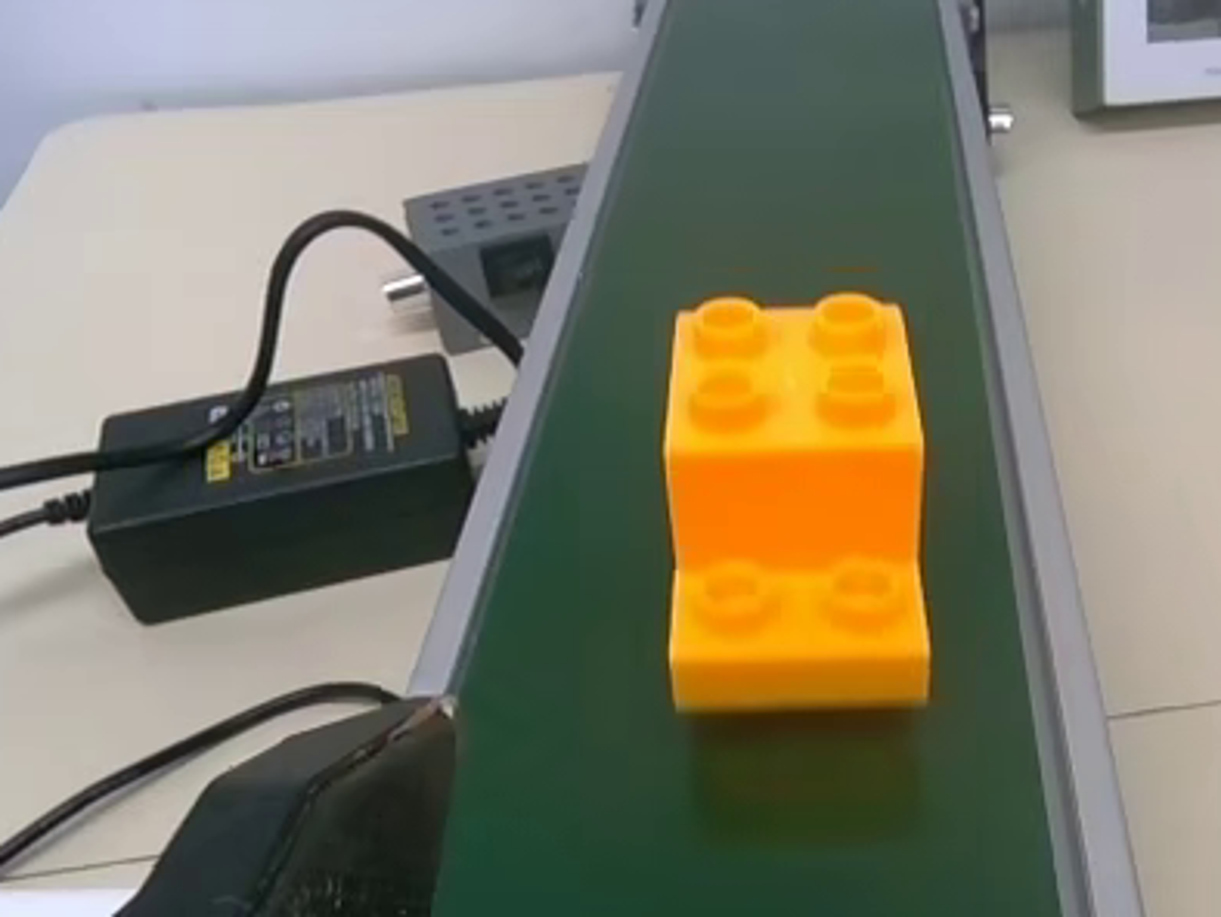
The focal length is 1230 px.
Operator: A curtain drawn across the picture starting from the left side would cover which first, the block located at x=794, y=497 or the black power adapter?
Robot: the black power adapter
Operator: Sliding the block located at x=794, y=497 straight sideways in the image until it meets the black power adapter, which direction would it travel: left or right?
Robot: left
